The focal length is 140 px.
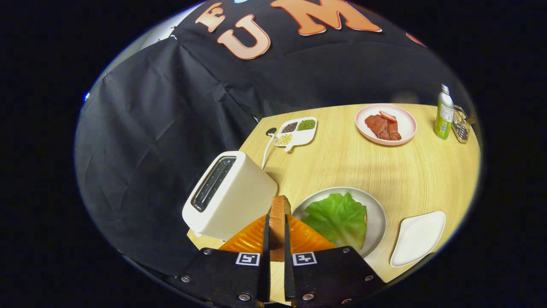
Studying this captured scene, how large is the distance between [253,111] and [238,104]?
0.433ft

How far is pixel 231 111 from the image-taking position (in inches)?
37.44

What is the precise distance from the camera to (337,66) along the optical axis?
0.431m

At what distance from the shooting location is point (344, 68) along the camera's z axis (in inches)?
16.67

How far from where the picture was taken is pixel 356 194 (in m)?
0.249

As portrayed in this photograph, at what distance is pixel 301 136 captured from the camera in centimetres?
46.9

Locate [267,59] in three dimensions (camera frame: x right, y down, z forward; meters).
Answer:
(-0.056, -0.596, 0.549)

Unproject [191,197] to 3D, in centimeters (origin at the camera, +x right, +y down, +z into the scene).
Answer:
(-19.5, 9.8, 26.1)

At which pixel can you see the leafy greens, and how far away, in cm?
(339, 218), 23.2 cm

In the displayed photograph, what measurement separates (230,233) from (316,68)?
2.459 ft

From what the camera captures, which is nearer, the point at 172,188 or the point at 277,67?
the point at 277,67

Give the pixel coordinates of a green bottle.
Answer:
[444,112]

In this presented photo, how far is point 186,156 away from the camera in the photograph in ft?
2.505

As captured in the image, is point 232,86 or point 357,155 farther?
point 232,86

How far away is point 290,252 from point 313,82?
2.409 ft

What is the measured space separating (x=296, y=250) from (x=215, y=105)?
1.044m

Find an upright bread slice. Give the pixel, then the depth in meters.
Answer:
(278, 222), 0.119 meters

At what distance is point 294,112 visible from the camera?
2.112 feet

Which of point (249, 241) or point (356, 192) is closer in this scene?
point (249, 241)

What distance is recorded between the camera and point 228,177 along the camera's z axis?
245mm
